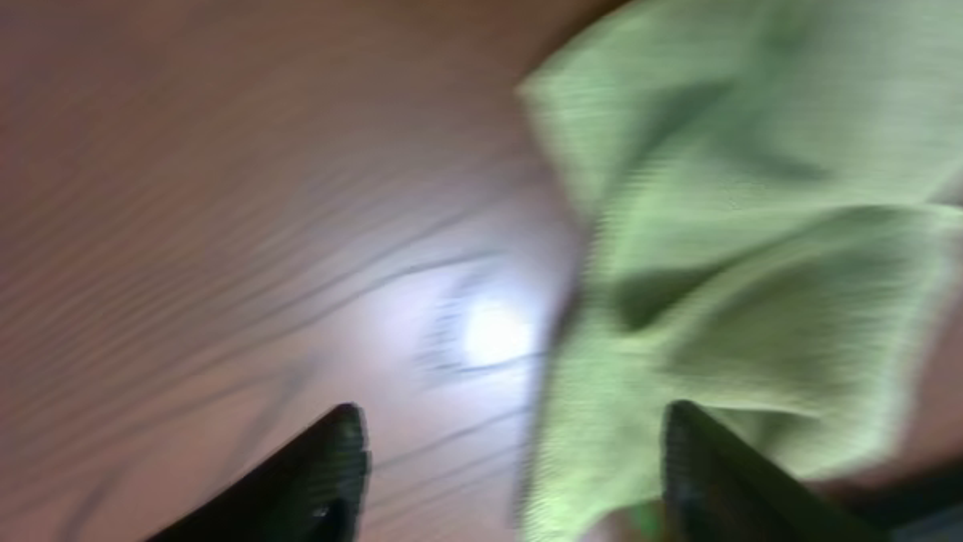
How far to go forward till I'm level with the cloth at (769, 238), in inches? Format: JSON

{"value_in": 4.3}

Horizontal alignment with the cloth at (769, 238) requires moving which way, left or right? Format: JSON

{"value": "right"}

